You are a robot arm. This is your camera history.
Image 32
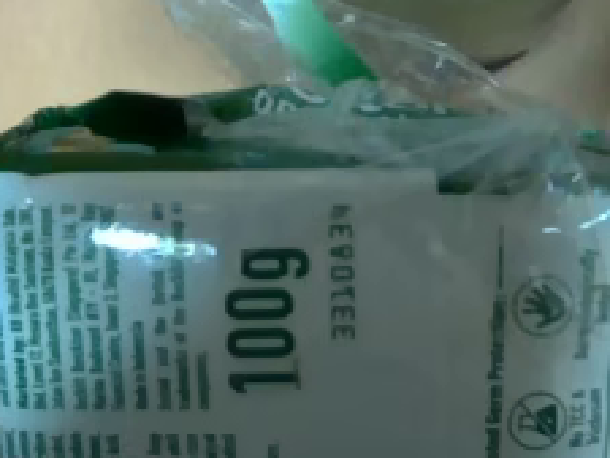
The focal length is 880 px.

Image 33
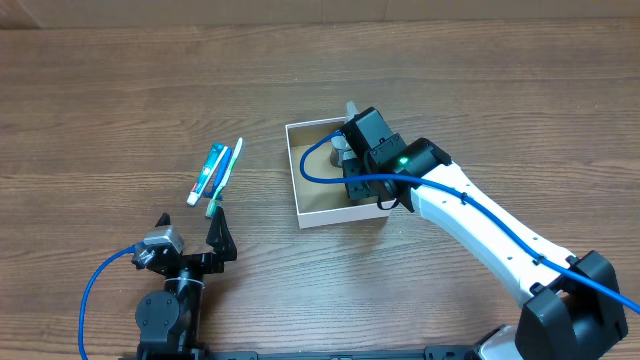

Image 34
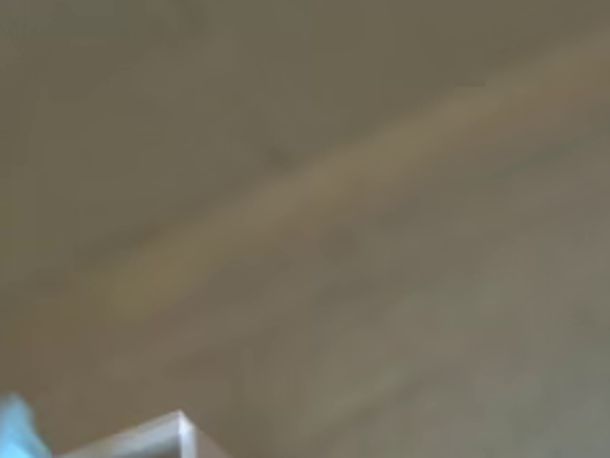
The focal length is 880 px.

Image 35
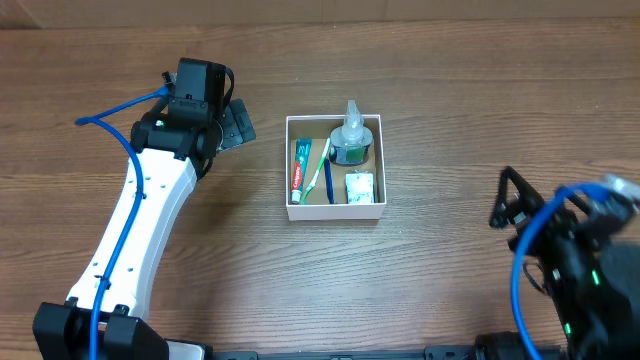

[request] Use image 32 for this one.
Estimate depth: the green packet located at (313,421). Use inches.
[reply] 2.6
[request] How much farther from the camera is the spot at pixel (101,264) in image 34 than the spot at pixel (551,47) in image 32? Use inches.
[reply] 22.0
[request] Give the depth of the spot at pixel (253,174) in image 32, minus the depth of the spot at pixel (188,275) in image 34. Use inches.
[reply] -25.0
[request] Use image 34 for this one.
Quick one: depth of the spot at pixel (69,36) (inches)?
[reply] 25.0
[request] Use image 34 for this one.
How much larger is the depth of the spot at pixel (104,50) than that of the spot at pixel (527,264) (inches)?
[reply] 3.6
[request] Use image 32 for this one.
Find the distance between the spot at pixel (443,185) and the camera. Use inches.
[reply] 2.4
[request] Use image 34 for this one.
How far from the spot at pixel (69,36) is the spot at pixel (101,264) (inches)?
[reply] 8.4
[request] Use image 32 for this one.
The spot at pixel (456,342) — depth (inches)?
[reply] 2.5
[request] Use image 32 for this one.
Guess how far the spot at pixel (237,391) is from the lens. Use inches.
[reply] 2.6
